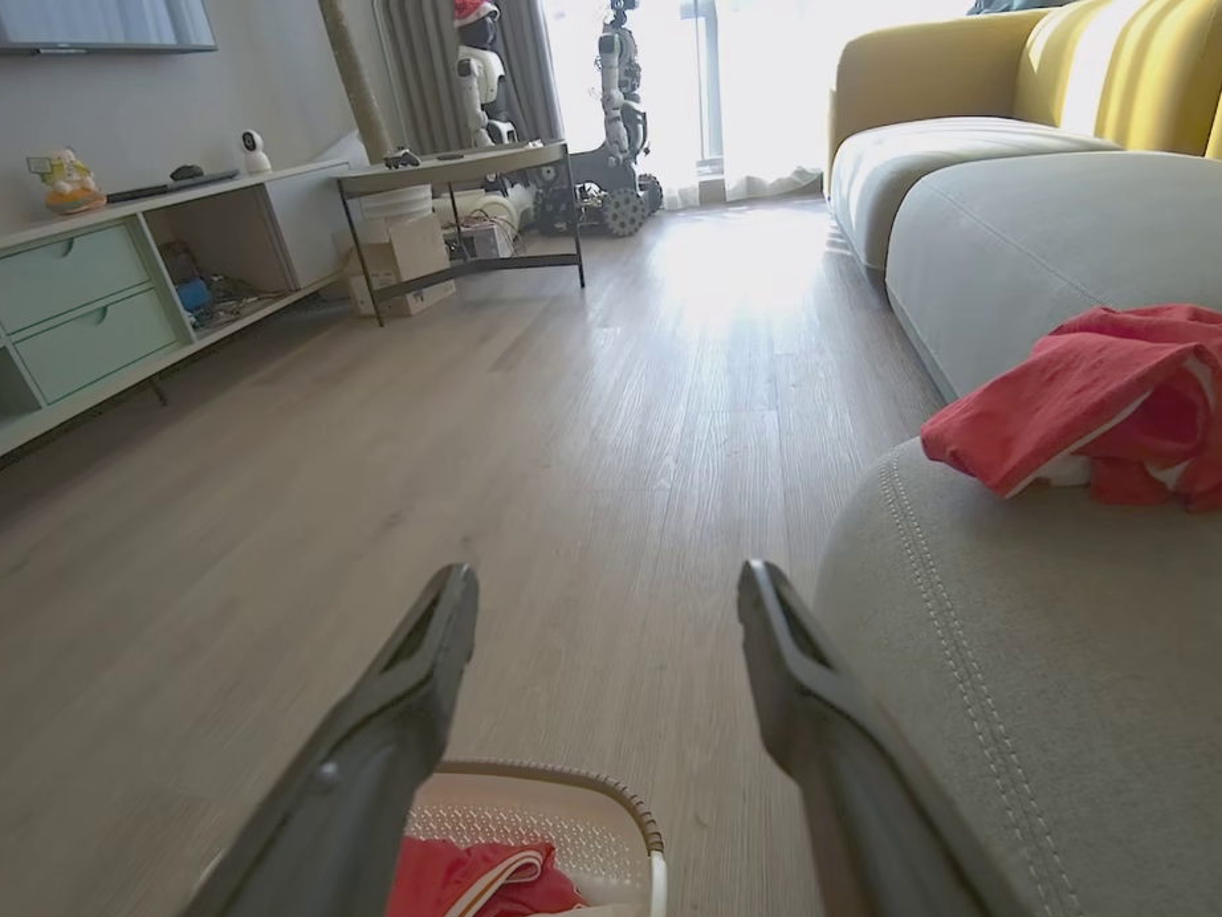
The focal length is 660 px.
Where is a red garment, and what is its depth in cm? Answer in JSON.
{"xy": [1153, 388], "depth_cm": 28.2}
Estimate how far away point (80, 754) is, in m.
0.78
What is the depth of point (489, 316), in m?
2.26
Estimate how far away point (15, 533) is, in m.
1.33
